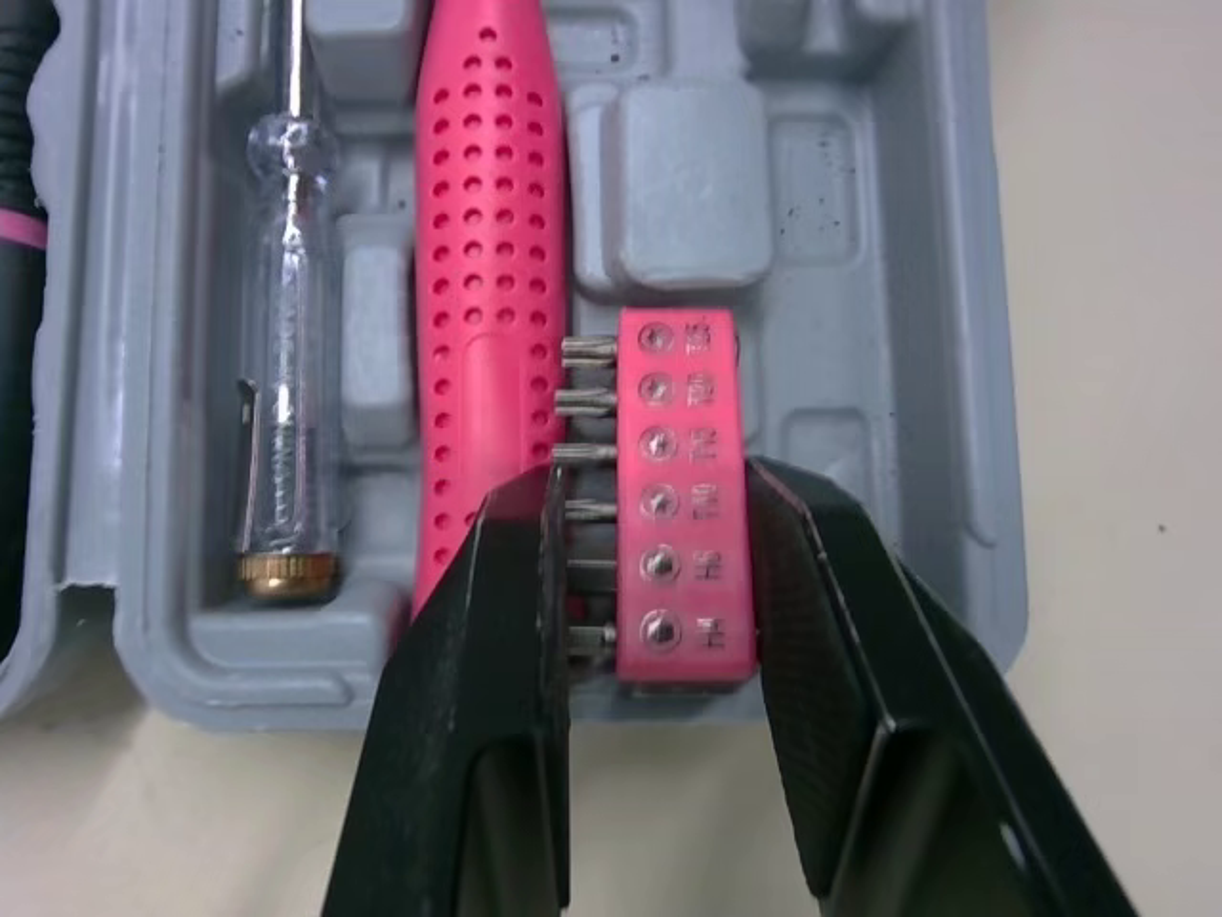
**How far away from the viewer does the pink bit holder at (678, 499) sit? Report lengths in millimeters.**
92mm

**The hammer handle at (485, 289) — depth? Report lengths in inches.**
3.9in

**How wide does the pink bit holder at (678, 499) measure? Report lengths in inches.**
0.6in

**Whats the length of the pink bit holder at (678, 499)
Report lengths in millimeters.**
48mm

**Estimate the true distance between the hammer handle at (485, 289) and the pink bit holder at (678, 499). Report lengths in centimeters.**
3.8cm

